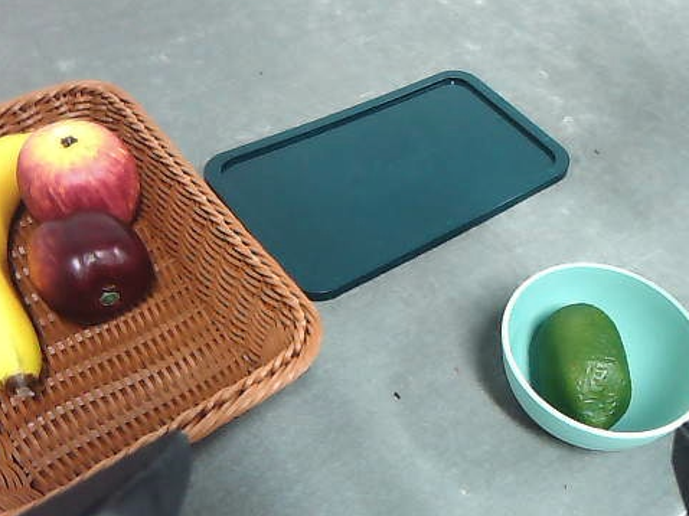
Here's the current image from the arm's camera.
1. Facing the lens head-on, would the red apple be off to your left or right?
right
2. Turn this photo upside down. Is the gripper then to the right or left of the red apple?
left
3. Shifting the gripper to the camera's right: is that moving closer to the dark purple fruit located at (x=90, y=264)?
no
